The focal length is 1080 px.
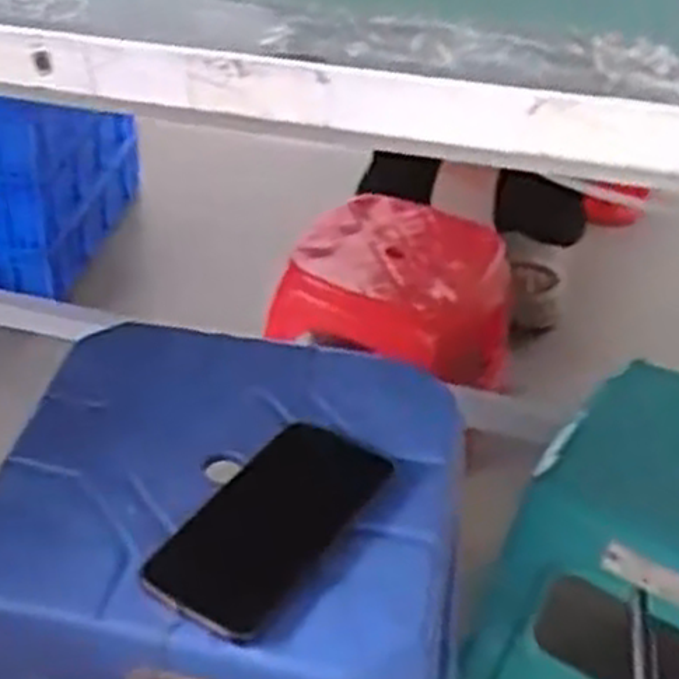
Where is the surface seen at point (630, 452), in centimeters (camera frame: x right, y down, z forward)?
(24.0, 9.6, 93.9)

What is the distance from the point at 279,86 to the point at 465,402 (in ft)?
2.74

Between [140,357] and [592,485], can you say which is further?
[592,485]

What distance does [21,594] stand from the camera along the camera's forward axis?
1.840 feet

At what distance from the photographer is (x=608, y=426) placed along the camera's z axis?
0.95m

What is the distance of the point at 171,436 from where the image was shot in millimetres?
685

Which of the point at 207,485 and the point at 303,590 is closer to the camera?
the point at 303,590

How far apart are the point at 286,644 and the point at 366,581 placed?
2.29 inches

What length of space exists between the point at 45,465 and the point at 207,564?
13.0 centimetres

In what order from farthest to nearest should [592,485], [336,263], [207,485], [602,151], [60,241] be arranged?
[60,241]
[336,263]
[592,485]
[207,485]
[602,151]

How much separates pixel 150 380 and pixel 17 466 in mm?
114

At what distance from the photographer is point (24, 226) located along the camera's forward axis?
1394 mm

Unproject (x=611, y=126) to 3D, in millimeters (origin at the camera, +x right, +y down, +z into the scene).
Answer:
(75, -60, 321)

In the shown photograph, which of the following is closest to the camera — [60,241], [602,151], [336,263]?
[602,151]

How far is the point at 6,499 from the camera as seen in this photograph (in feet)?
2.06

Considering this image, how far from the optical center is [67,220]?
1407 millimetres

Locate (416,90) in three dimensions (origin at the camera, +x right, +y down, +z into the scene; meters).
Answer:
(0.022, -0.074, 0.333)

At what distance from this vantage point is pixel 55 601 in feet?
1.83

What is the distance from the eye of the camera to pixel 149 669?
56.1 cm

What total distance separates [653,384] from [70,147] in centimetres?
80.4

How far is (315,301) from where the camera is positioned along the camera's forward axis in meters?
1.22

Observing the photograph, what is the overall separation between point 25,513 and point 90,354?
149mm

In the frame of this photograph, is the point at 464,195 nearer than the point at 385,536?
No
